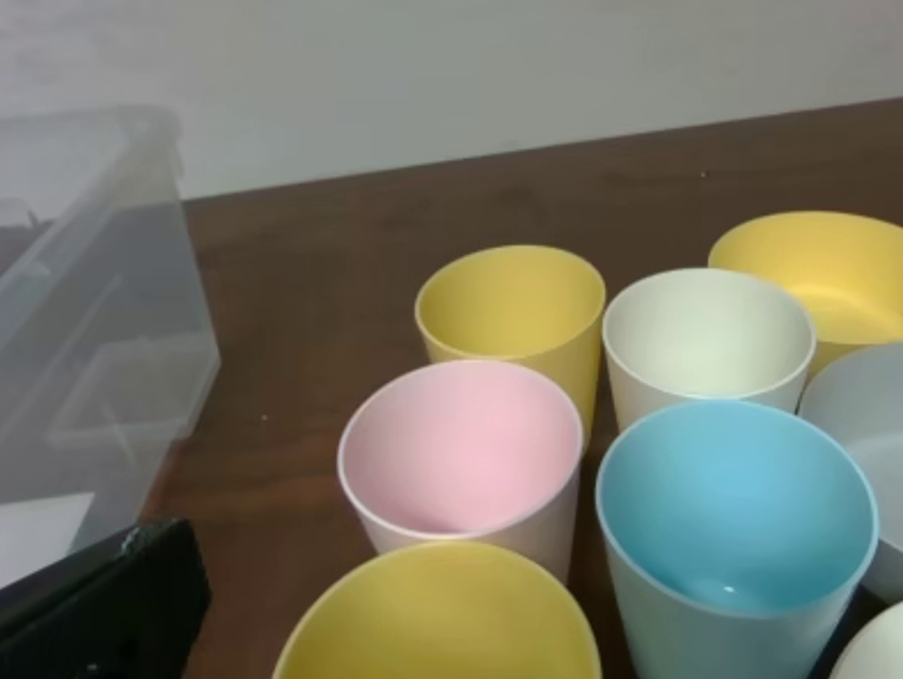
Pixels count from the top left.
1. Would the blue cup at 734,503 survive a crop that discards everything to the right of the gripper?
no
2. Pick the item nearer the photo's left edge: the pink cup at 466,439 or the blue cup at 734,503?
the pink cup
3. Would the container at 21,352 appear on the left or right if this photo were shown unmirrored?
left
